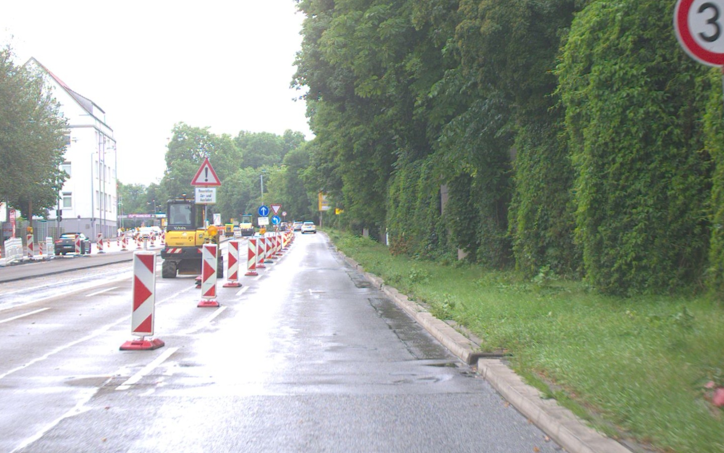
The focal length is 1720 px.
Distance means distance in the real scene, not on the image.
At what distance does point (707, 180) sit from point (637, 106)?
1.62 metres

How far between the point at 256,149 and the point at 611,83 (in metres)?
20.6

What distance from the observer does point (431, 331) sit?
1106 inches

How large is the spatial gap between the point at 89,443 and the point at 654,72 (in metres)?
15.4

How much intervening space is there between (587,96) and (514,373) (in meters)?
11.0

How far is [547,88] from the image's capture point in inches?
1265

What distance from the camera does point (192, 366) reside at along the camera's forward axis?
20.6 meters

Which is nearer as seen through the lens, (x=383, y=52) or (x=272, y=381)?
(x=272, y=381)

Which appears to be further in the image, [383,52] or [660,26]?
[383,52]

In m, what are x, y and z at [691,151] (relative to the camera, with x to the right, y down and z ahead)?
(4.95, -1.12, 25.93)

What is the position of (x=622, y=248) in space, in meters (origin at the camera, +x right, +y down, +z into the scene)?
(4.02, 0.33, 26.49)

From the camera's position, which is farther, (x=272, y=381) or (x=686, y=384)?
(x=272, y=381)

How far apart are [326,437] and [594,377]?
289 cm

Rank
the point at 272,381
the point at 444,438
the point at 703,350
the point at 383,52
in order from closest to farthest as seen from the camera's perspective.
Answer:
the point at 444,438
the point at 703,350
the point at 272,381
the point at 383,52

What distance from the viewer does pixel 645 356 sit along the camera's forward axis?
1665 cm

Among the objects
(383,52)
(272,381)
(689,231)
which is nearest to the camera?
(272,381)

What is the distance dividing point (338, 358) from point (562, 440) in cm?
948

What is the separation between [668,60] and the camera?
26122mm

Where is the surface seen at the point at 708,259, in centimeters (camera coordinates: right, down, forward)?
(517, 48, 2570)

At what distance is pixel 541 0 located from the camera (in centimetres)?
3206

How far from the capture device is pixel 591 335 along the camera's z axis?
19878mm

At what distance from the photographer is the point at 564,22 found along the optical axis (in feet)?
106

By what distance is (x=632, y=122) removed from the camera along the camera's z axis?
26223 millimetres
